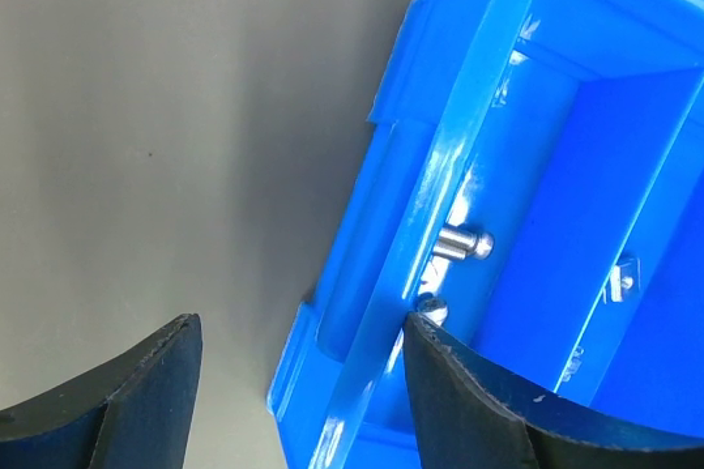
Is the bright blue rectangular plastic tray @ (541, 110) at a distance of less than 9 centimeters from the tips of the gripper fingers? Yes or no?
no
